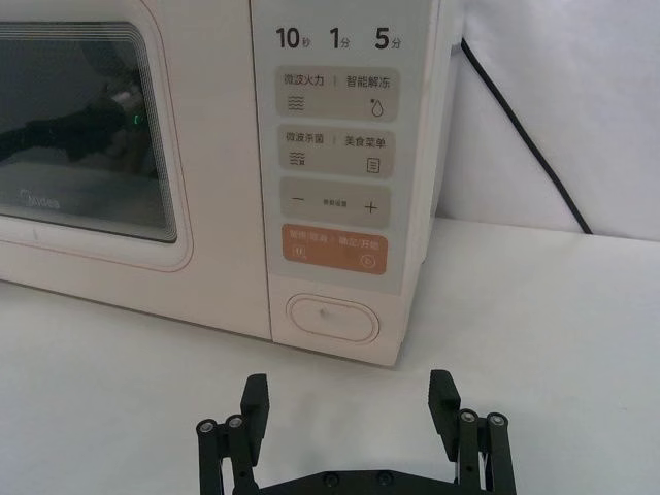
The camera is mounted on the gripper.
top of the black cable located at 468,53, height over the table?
It reaches 7.3 inches.
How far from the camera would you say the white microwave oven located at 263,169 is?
I'd estimate 8.4 inches.
